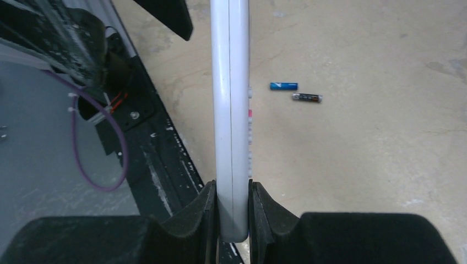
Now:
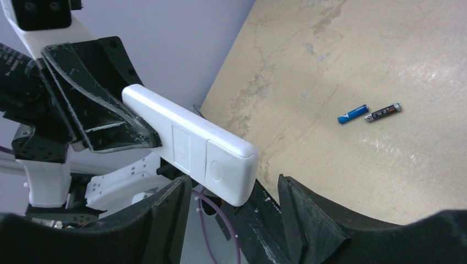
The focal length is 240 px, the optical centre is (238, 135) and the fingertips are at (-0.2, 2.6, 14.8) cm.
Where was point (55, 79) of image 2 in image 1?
out of view
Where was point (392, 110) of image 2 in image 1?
[315, 99]
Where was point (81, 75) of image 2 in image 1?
out of view
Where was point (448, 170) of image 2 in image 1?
[327, 159]
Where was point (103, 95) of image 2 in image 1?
out of view
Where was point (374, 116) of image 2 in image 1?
[300, 97]
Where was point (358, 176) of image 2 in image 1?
[265, 139]
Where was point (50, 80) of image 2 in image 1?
out of view
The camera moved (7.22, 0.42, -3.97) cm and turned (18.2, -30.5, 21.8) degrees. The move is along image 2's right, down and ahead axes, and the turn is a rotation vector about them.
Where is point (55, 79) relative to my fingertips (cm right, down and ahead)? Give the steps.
Match in image 1: out of view, so can't triangulate
Depth by eye: about 20.3 cm
Right of the camera: about -15.7 cm
Down from the camera: about -4.8 cm
Offset = (right, down, depth) - fingertips = (-15.7, -4.8, 20.3) - (-0.2, 2.6, 14.8) = (-15.5, -7.4, 5.5) cm
Between the fingers? no
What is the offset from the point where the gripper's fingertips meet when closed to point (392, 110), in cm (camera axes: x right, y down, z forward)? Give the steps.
Match in image 1: (315, 99)
Lens distortion: small
Corrected for the turn = (315, 99) rotated by (-18.2, 30.5, -21.8) degrees = (485, 110)
Disparity in x = 485 - 392 = 93 px
Pixels from centre = 485 - 238 = 247 px
Depth = (focal length * move right - pixels from centre * move ahead) / disparity = (240 * 7.22 - 247 * (-3.97)) / 93 = (1732.8 - (-980.59)) / 93 = 2713.39 / 93 = 29.2 cm
Right of the camera: about 19.1 cm
Down from the camera: about -3.1 cm
Offset = (right, down, depth) - fingertips = (19.1, -3.1, 29.2) - (-0.2, 2.6, 14.8) = (19.3, -5.7, 14.4) cm
Between the fingers? no
